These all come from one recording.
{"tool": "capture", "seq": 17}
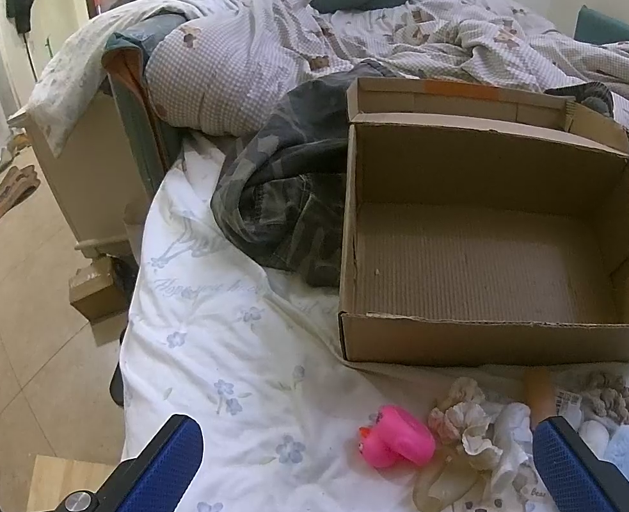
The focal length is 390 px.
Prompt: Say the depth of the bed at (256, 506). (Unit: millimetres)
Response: 223

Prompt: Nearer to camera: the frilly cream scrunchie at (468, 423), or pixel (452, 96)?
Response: frilly cream scrunchie at (468, 423)

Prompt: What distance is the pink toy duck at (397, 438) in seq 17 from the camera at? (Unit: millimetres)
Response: 223

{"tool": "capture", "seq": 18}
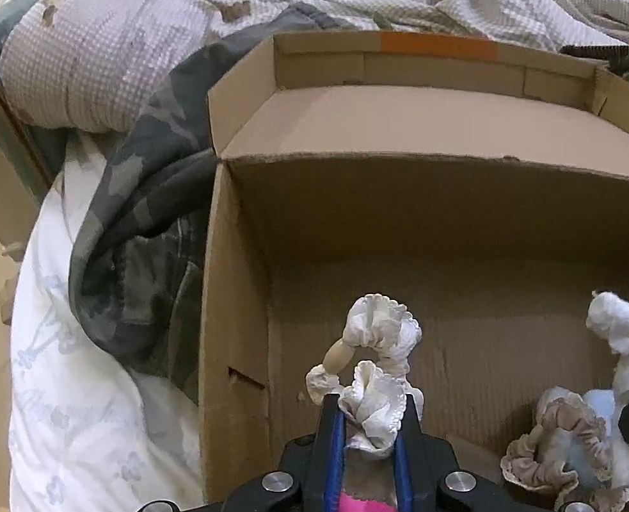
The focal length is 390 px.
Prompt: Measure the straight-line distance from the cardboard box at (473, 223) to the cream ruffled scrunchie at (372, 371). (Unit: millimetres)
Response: 126

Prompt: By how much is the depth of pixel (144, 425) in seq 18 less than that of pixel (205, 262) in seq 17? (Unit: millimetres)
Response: 187

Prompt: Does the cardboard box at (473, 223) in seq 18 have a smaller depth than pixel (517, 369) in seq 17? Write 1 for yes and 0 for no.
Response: 1

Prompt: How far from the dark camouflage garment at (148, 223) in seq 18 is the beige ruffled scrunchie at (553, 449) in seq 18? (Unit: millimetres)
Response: 278

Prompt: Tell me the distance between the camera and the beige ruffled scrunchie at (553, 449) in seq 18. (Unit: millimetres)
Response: 156

